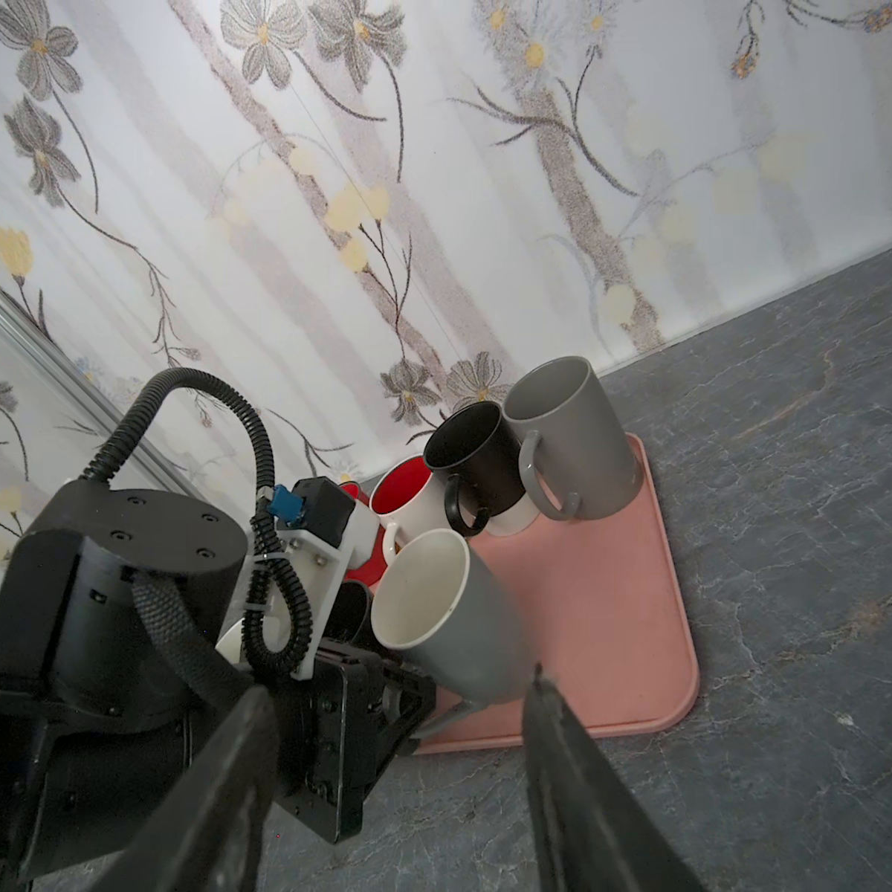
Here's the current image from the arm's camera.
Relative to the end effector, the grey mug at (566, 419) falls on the right.
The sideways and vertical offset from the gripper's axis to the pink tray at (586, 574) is 0.158 m to the right and 0.193 m down.
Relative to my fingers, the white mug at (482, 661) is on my right.
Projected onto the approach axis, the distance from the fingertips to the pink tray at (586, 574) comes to 0.250 m.
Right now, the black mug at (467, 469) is 0.359 m from the gripper tips.
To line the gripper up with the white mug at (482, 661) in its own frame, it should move 0.058 m to the right and 0.180 m down.
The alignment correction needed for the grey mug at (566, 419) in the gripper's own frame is 0.137 m to the right and 0.083 m down.
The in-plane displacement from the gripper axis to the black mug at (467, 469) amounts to 0.069 m to the right and 0.143 m down.
